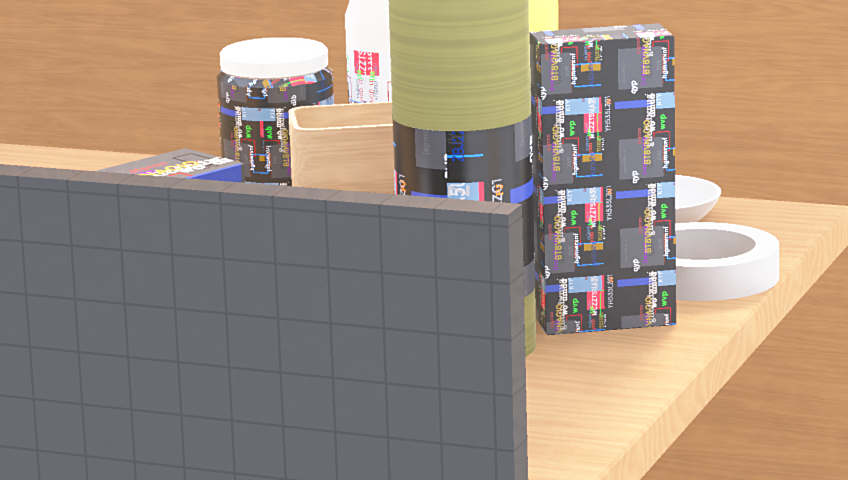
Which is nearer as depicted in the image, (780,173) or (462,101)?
(462,101)

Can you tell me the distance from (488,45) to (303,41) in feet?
1.644

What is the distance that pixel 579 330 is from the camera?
1935 mm

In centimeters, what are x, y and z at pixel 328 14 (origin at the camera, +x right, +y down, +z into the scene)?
(-8.5, -20.1, 264.2)

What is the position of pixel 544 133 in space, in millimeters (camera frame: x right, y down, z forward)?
(77, -68, 1894)

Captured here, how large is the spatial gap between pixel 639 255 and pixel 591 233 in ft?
0.118

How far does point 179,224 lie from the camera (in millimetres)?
1548

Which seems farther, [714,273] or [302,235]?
[714,273]

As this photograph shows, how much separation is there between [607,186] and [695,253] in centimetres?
18.9

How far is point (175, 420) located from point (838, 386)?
3.585ft

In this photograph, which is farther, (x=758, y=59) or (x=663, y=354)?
(x=758, y=59)

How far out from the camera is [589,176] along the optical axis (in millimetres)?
1907

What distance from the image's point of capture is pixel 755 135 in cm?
252.3

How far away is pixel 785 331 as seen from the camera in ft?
8.405

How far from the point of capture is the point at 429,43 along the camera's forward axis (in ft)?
5.967

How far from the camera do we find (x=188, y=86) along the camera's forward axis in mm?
2715

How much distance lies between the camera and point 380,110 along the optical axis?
219.1 cm

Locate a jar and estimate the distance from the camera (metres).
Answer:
(267, 101), 2.244 metres
